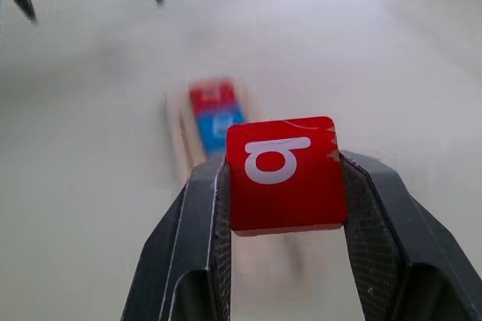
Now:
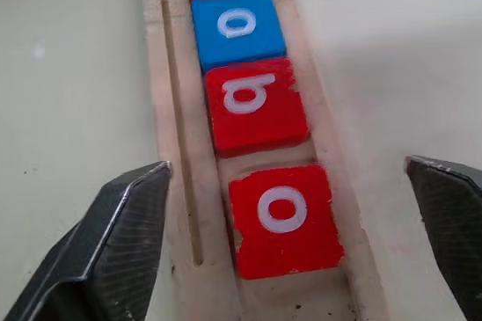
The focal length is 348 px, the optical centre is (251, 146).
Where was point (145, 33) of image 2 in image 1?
[171, 137]
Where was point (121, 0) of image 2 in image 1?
[154, 119]
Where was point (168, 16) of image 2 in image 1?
[183, 126]
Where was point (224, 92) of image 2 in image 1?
hidden
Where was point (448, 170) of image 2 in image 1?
on the gripper
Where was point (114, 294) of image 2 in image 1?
on the gripper
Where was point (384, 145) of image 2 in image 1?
hidden
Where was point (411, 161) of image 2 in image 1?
on the gripper
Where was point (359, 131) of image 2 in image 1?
hidden
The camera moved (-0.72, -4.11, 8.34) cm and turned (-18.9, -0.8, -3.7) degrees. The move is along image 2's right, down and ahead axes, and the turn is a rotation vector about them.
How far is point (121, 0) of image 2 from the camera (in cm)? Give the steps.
Match in image 1: (154, 119)
Lens distortion: small
Corrected for the turn = (154, 119) rotated by (18.9, 0.8, 3.7) degrees = (157, -11)
Parallax in x = 157 - 121 = 36 px
Pixels from centre = 157 - 251 = -94 px
Depth = (focal length · move right - pixels from centre · move ahead) / parallax = (348 · (-0.72) - (-94) · 8.34) / 36 = (-250.56 - (-783.96)) / 36 = 533.4 / 36 = 14.8 cm
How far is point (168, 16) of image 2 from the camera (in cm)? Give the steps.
Match in image 1: (183, 126)
Lens distortion: small
Corrected for the turn = (183, 126) rotated by (18.9, 0.8, 3.7) degrees = (188, 0)
Parallax in x = 188 - 168 = 20 px
Pixels from centre = 188 - 251 = -63 px
Depth = (focal length · move right - pixels from centre · move ahead) / parallax = (348 · (-0.72) - (-63) · 8.34) / 20 = (-250.56 - (-525.42)) / 20 = 274.86 / 20 = 13.7 cm
